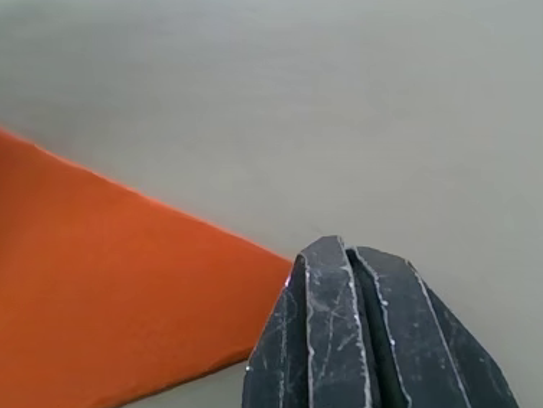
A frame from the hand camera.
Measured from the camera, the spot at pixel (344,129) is 14.4 cm away.
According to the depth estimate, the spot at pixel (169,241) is 11.5 cm from the camera.
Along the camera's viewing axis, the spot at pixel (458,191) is 13.0 cm out.
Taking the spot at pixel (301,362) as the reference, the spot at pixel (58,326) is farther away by 4.0 cm.
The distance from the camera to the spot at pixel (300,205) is 12.6 cm.
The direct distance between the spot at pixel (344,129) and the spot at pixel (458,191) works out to 3.3 cm.
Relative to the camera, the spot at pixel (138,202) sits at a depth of 12.2 cm.
